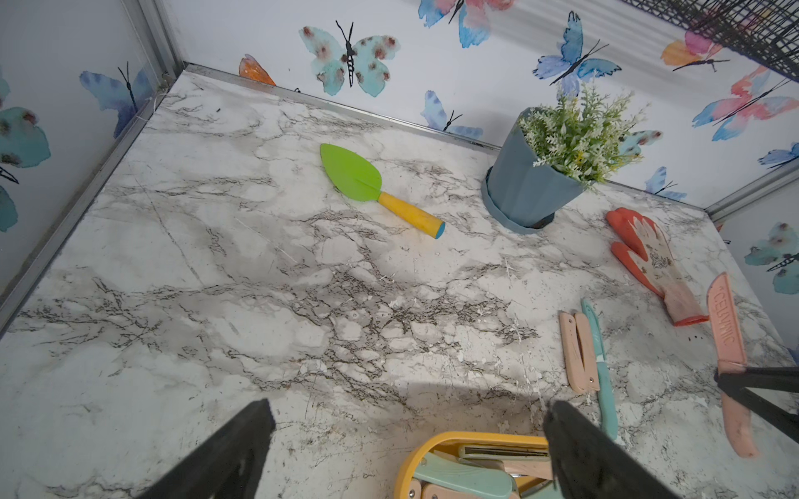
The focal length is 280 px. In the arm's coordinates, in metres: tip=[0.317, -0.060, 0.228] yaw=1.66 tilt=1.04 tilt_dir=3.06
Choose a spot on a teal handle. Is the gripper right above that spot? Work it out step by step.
Teal handle: pixel (606, 390)
Spot straight below the gripper: (340, 428)
Gap right in the image ≈ 0.335 m
Gap up in the image ≈ 0.041 m
Image right, in the arm's axes = (cos(yaw), sin(yaw)) = (cos(1.66), sin(1.66)) = (-0.089, 0.996)
Image up, in the arm's axes = (-sin(yaw), cos(yaw)) = (-0.996, -0.089)
Move = gap right × image right + gap up × image up = 0.335 × (-0.089, 0.996) + 0.041 × (-0.996, -0.089) = (-0.071, 0.330) m
Target = tip + move = (0.317, -0.060) + (-0.071, 0.330) = (0.246, 0.270) m
Distance to move = √((-0.071)² + 0.330²) = 0.338 m
Lined up (within 0.02 m)? 0.338 ≥ 0.02, so no
